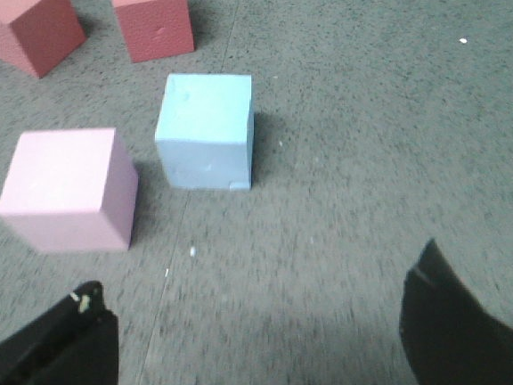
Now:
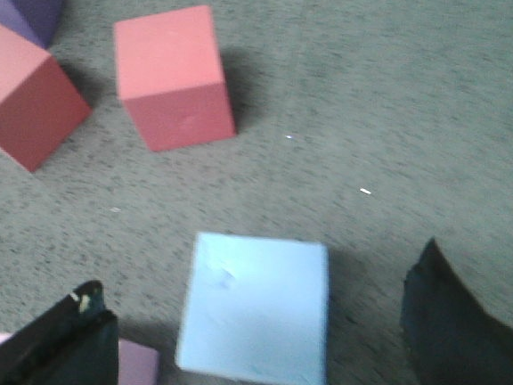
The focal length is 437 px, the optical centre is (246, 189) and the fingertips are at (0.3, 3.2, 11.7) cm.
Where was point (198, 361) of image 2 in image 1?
[167, 135]
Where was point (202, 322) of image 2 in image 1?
[170, 117]
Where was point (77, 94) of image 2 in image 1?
[77, 24]
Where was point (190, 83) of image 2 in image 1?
out of view
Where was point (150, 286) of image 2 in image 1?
[132, 141]
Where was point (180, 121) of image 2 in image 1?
[154, 32]
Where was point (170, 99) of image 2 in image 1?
[148, 8]
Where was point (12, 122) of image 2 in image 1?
[34, 28]
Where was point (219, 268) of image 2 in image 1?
[181, 91]
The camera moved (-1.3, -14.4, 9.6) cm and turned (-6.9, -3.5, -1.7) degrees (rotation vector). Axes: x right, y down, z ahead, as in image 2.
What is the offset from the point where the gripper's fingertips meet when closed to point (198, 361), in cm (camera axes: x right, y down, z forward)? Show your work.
In image 1: (167, 135)
Lens distortion: small
Corrected for the turn = (167, 135) rotated by (6.9, 3.5, 1.7) degrees = (195, 79)
Disparity in y = 79 - 361 = -282 px
Pixels from centre = 79 - 189 = -110 px
Depth = (focal length × move down - pixels from centre × move ahead) / disparity = (437 × (-14.4) - (-110) × 9.6) / (-282) = (-6292.8 - (-1056)) / (-282) = -5236.8 / (-282) = 18.6 cm
Right of the camera = (x - centre x) × depth / focal length = (198 - 246) × 18.6 / 437 = -2.0 cm
Down from the camera = (y - centre y) × depth / focal length = (361 - 189) × 18.6 / 437 = 7.3 cm
Offset = (right, down, depth) - fingertips = (-2.0, 7.3, 18.6) - (0.3, 3.2, 11.7) = (-2.3, 4.1, 6.9) cm
If I closed now, would that point be between the fingertips? no
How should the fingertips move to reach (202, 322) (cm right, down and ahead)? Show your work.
In image 1: (170, 117)
Lens distortion: small
Corrected for the turn = (170, 117) rotated by (6.9, 3.5, 1.7) degrees = (199, 61)
Disparity in y = 61 - 322 = -261 px
Pixels from centre = 61 - 189 = -128 px
Depth = (focal length × move down - pixels from centre × move ahead) / disparity = (437 × (-14.4) - (-128) × 9.6) / (-261) = (-6292.8 - (-1228.8)) / (-261) = -5064 / (-261) = 19.4 cm
Right of the camera = (x - centre x) × depth / focal length = (202 - 246) × 19.4 / 437 = -2.0 cm
Down from the camera = (y - centre y) × depth / focal length = (322 - 189) × 19.4 / 437 = 5.9 cm
Offset = (right, down, depth) - fingertips = (-2.0, 5.9, 19.4) - (0.3, 3.2, 11.7) = (-2.3, 2.7, 7.7) cm
If I closed now, would that point be between the fingertips? no
